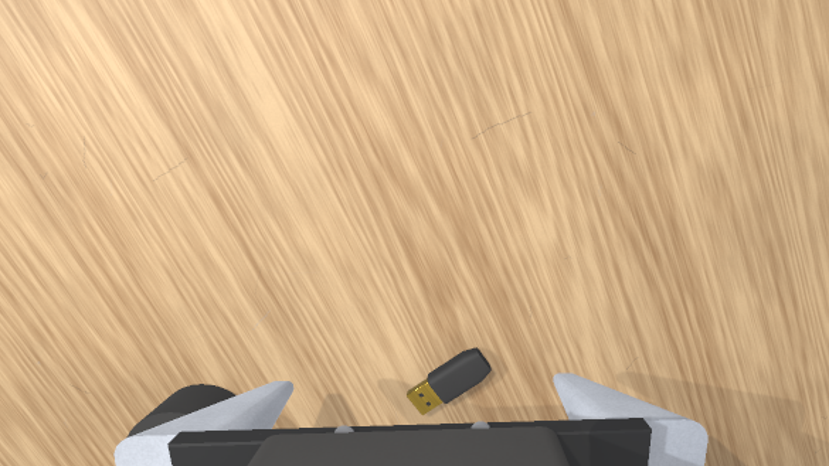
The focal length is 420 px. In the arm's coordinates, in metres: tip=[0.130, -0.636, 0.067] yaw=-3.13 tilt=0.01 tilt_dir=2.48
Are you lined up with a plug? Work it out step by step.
Plug: pixel (449, 380)
Spot straight below the gripper: (427, 347)
Error right in the image: about 0.010 m
Error up in the image: about -0.011 m
Image right, in the arm's axes = (cos(yaw), sin(yaw)) = (cos(-3.13), sin(-3.13)) = (-1.000, -0.012)
Image up, in the arm's axes = (-sin(yaw), cos(yaw)) = (0.012, -1.000)
Move = error right * image right + error up * image up = 0.010 * (-1.000, -0.012) + (-0.011) * (0.012, -1.000) = (-0.010, 0.011) m
Target = tip + move = (0.130, -0.636) + (-0.010, 0.011) = (0.120, -0.625) m
Length of the move = sqrt((-0.010)^2 + 0.011^2) = 0.015 m
Lined up (within 0.02 m)? 0.015 < 0.02, so yes
